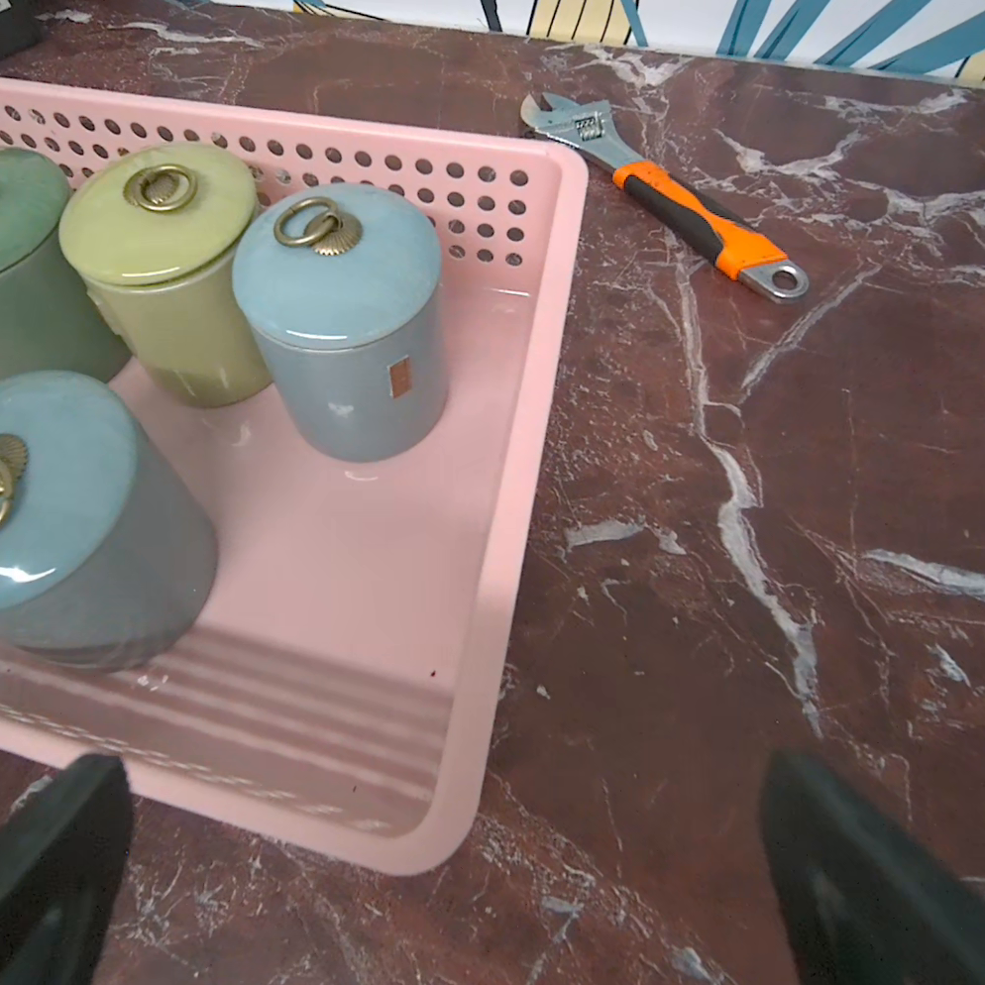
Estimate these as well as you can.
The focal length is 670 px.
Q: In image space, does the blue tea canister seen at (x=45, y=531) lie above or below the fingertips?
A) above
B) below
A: A
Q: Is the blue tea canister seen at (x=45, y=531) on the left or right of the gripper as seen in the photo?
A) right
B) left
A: B
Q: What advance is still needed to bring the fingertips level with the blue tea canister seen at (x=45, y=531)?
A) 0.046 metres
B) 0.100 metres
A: B
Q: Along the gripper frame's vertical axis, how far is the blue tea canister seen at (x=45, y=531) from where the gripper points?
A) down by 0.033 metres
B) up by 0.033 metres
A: A
